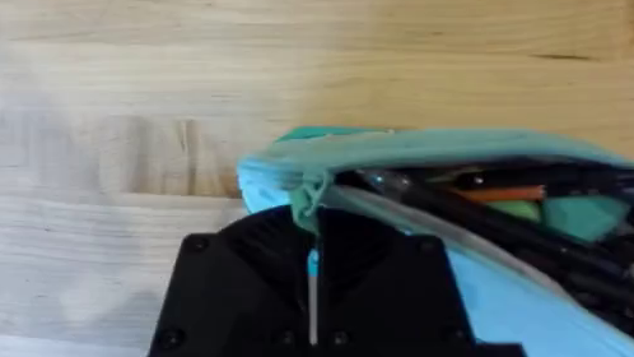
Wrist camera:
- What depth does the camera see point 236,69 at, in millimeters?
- roughly 278 mm
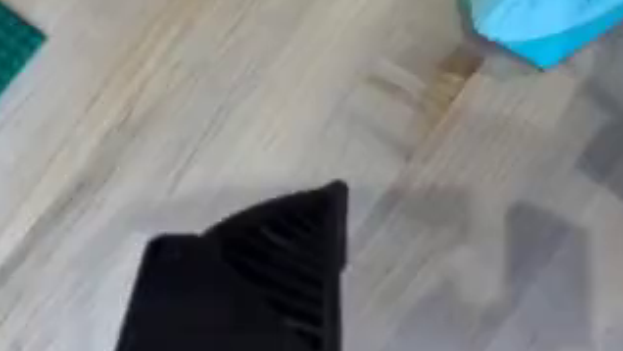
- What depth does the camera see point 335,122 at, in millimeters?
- roughly 384 mm
